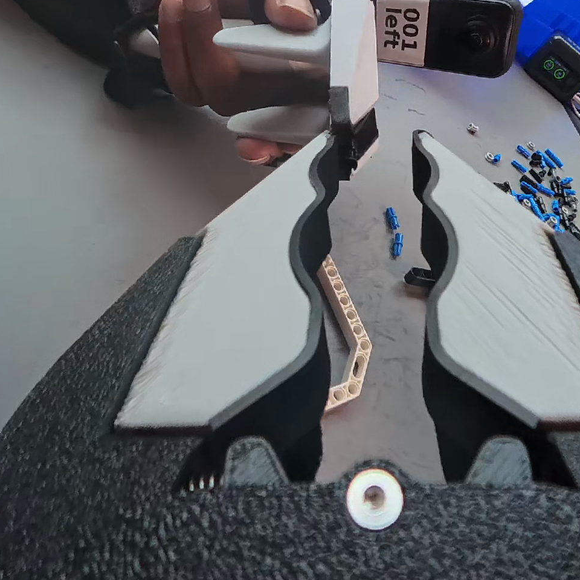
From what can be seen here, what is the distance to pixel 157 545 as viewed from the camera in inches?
2.28

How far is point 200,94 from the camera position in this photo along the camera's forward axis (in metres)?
0.234

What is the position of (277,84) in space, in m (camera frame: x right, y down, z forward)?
(-0.006, -0.094, 0.211)

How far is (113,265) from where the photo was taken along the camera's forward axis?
219 mm

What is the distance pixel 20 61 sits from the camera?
24.4cm

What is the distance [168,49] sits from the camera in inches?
8.74

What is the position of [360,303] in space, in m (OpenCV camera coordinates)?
(0.040, 0.004, 0.262)

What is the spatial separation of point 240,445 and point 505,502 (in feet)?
0.103

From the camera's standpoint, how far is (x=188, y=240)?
0.099 metres

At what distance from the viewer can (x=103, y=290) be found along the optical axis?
21.3cm

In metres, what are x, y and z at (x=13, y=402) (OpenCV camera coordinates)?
(-0.085, 0.031, 0.187)

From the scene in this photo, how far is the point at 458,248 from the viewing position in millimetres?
88

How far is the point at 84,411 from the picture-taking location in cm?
7.5
